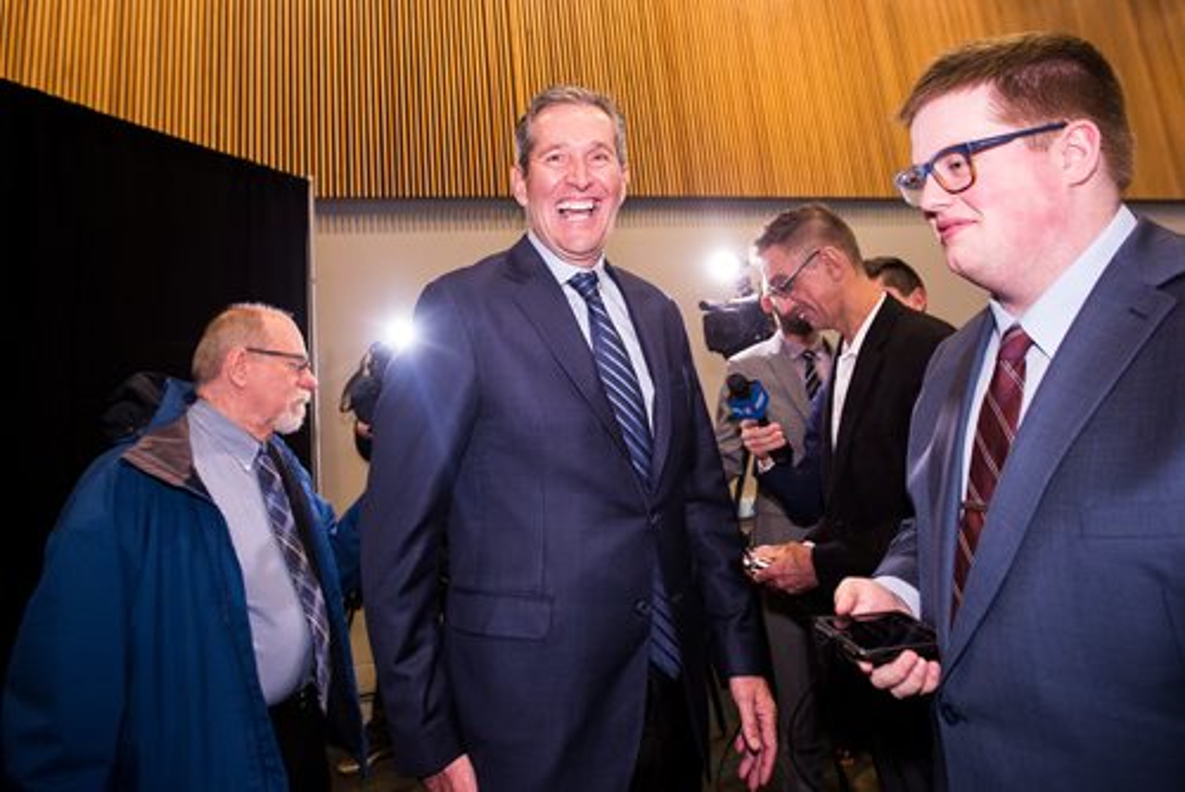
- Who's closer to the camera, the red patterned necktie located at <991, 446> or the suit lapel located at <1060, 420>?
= suit lapel
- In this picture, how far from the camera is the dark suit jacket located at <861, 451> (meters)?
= 1.107
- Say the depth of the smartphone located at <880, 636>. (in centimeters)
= 66.3
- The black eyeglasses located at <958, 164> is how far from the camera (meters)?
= 0.678
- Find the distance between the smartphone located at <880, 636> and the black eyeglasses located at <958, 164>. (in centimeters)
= 41.9
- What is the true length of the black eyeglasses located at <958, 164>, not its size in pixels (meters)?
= 0.158
